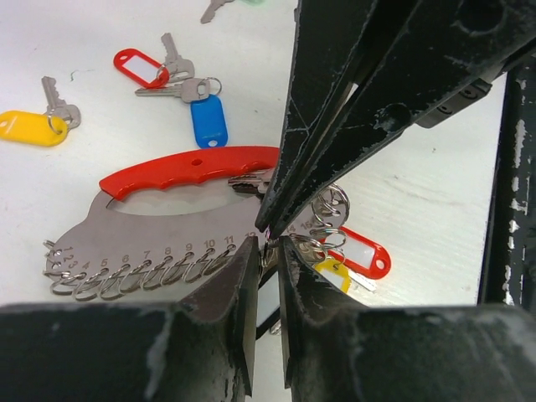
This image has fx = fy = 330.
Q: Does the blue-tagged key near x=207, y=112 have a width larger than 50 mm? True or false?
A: false
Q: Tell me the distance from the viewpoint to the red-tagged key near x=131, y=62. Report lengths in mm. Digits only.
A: 244
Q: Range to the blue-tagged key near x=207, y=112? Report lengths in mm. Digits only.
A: 228
